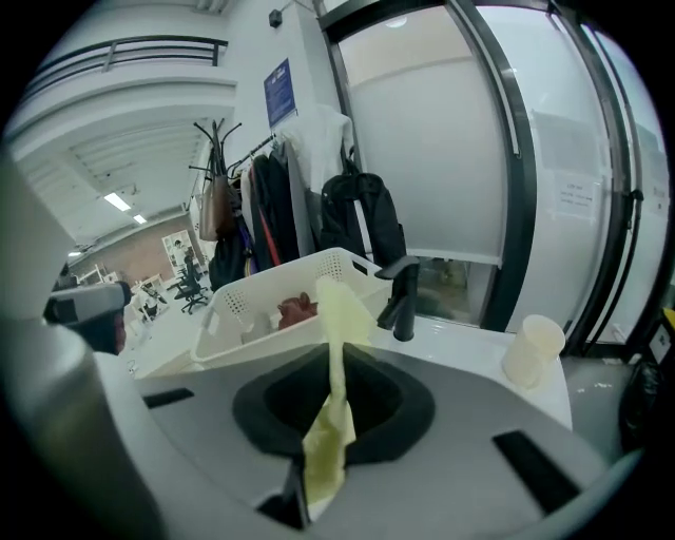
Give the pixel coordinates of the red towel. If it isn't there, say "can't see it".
(296, 310)
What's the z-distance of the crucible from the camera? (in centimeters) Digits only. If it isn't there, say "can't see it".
can't see it
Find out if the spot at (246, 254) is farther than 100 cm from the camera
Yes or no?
no
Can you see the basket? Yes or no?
yes
